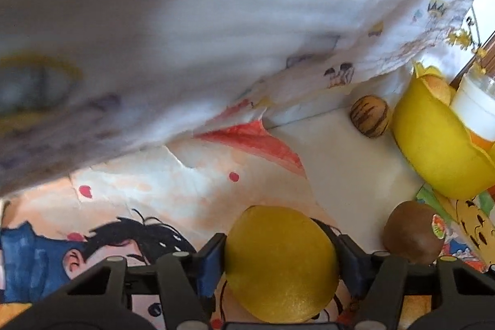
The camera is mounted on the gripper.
With only the camera's flash as light, would the kiwi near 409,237 receive less flash light than the striped fruit near 371,115? Answer in JSON. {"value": "no"}
Suppose a cable pulls the kiwi and the striped fruit near 371,115 toward the lens at the same speed. Does the striped fruit near 371,115 arrive first? Answer in JSON. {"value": "no"}
For the kiwi to come early in a sideways sweep across the picture, which side should the sweep start on, right or left? Answer in JSON. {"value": "right"}
Suppose the image is mirrored so that its left and right trade places. Is the kiwi then on the right or left side? Answer in JSON. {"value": "left"}
